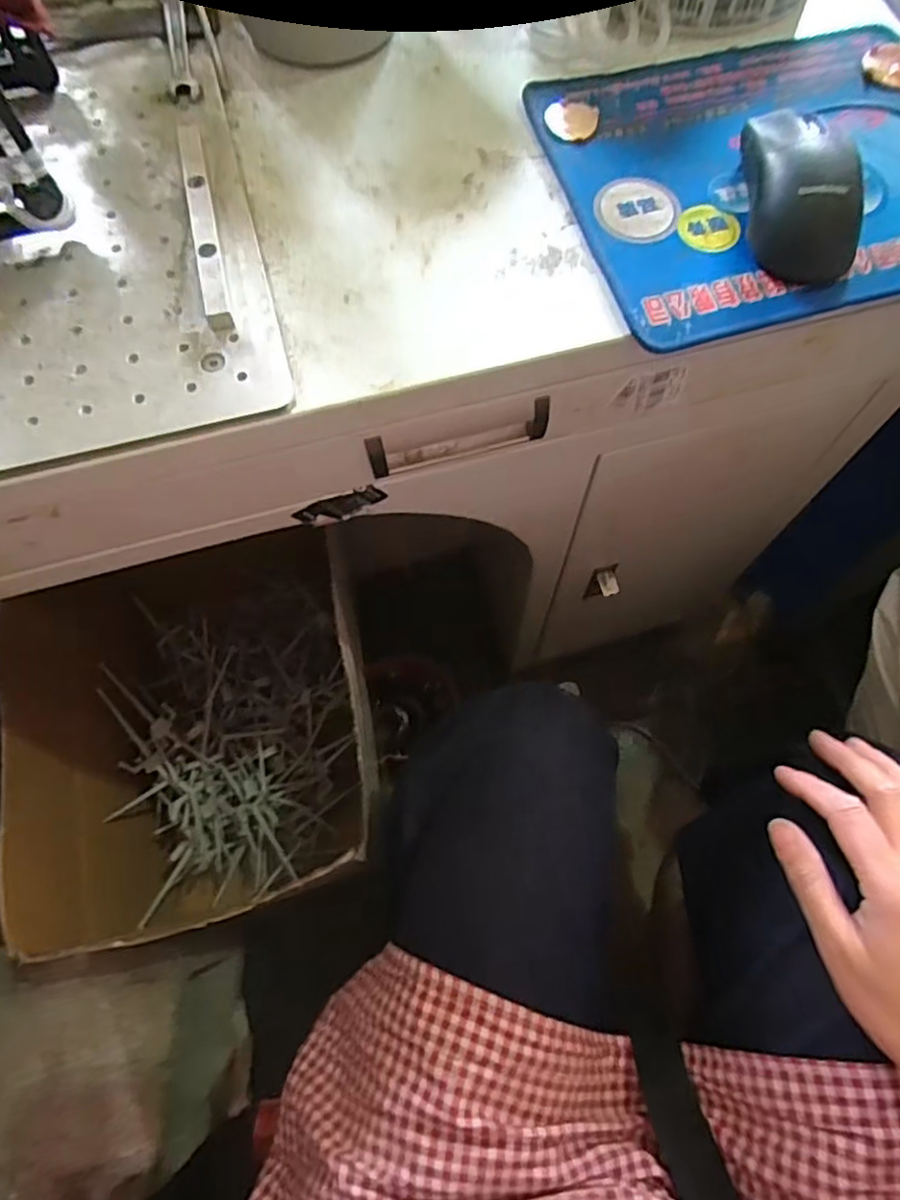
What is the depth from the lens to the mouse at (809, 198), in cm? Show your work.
Edges: (802, 114), (802, 287)
Physical size across the view ≈ 9.6 cm
Apparent size = 287 − 114 = 173 px
Focal length ≈ 680 px
Depth = focal length × physical size ÷ apparent size = 680 × 9.6 ÷ 173 = 37.7 cm
